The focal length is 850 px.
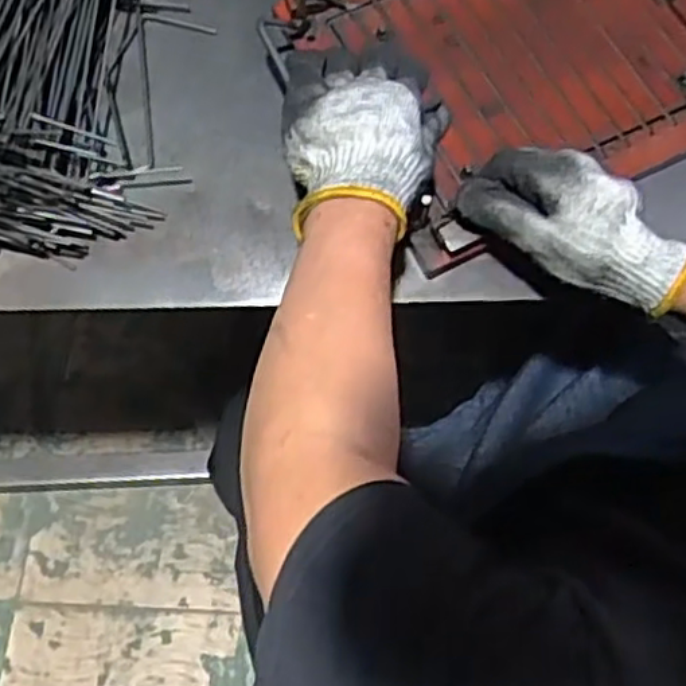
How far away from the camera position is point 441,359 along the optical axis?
51.37 inches

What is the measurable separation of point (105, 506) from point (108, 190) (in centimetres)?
73.8

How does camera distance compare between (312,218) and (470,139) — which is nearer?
(312,218)

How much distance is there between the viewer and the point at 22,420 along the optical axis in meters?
1.321

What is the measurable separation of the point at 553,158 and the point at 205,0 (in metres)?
0.311

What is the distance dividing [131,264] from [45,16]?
0.640ft

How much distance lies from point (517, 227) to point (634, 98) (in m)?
0.173

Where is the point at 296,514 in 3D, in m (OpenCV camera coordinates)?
(-0.016, 0.059, 0.297)

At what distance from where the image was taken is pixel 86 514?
120.7cm

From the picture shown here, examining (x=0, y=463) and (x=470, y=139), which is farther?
(x=0, y=463)

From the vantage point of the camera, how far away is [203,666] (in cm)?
113.9

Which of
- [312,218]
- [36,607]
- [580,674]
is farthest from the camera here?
[36,607]

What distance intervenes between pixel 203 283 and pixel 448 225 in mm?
165

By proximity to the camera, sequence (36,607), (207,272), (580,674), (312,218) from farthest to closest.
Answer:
1. (36,607)
2. (207,272)
3. (312,218)
4. (580,674)

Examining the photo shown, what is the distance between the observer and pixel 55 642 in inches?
45.19

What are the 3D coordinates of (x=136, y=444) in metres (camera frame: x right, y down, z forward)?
(-0.289, 0.142, 1.218)

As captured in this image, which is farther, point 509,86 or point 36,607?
point 36,607

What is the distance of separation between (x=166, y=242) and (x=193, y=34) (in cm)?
17.3

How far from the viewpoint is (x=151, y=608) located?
1.165m

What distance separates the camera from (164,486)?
121.3 centimetres

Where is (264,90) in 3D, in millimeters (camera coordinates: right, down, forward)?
(-57, -182, 612)

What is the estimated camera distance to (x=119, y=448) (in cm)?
120.1

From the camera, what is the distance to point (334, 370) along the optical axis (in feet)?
1.212
